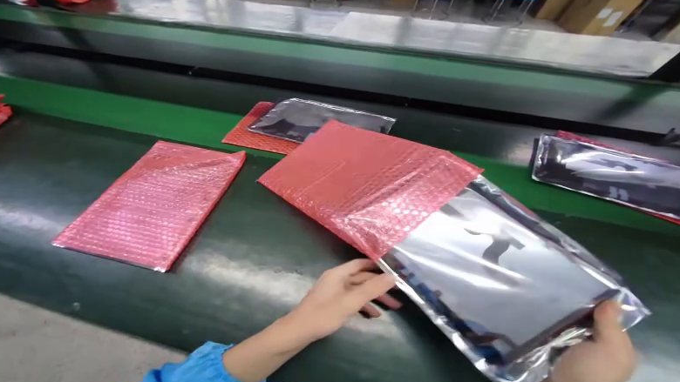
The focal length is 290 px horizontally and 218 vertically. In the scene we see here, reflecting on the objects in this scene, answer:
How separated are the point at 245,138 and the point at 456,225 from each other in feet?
1.408

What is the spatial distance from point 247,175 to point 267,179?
0.161ft

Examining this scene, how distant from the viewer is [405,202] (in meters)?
0.345

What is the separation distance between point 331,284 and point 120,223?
34.2 cm

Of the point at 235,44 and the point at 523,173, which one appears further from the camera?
the point at 235,44

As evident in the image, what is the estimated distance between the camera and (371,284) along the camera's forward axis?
286 millimetres

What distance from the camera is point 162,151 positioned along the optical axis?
50.6 centimetres

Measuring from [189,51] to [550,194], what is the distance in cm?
105.3

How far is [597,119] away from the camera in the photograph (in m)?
0.803

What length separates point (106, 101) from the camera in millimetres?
648

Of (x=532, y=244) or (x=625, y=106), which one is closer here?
(x=532, y=244)

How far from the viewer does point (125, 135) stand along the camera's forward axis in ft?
1.763

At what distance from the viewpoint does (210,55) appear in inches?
32.91

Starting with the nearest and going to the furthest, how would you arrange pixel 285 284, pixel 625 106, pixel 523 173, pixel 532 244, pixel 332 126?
pixel 532 244, pixel 285 284, pixel 332 126, pixel 523 173, pixel 625 106

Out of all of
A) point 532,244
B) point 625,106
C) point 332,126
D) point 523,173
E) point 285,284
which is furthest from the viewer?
point 625,106

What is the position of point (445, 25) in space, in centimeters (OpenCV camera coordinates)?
(99.2, -208.8, 283.9)

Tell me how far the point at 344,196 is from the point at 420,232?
0.105 m

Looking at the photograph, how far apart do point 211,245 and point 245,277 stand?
8.2 centimetres

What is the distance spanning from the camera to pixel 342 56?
846mm

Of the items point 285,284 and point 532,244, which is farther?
point 285,284

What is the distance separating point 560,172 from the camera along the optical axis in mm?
568

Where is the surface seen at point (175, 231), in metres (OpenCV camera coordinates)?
(-0.244, 0.078, 0.408)

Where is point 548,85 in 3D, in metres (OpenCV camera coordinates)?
(0.554, -0.375, 0.823)
